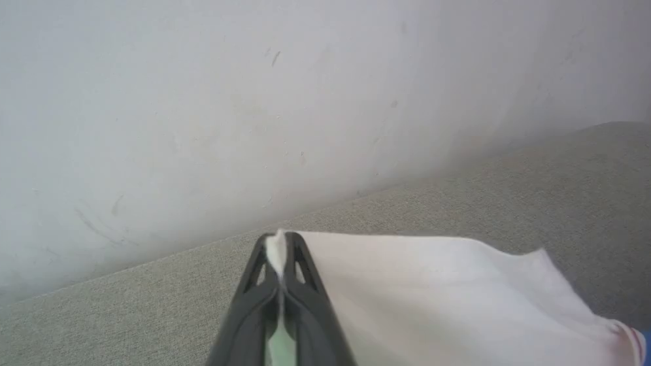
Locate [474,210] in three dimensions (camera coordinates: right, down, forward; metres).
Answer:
(0.148, 0.029, 0.340)

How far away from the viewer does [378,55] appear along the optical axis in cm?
35.4

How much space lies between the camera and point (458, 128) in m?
0.477

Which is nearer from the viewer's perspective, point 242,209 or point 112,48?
point 112,48

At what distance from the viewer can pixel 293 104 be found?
1.161 ft

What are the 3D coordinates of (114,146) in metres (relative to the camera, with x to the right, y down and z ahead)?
(-0.213, -0.038, 0.307)

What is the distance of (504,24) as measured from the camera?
0.387 meters

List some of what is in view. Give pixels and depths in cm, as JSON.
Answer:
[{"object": "pale wall", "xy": [137, 67], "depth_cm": 27.0}]

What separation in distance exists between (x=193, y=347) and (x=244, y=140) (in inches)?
8.62

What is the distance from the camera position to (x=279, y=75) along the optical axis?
0.326 m

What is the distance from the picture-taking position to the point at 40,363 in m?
0.199

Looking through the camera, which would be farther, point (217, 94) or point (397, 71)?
point (397, 71)

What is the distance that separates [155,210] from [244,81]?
19.5cm

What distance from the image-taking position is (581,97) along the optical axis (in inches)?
20.83

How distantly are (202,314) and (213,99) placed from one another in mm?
202

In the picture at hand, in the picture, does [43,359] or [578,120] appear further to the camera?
[578,120]

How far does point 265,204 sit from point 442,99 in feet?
0.874

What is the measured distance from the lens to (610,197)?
365 millimetres
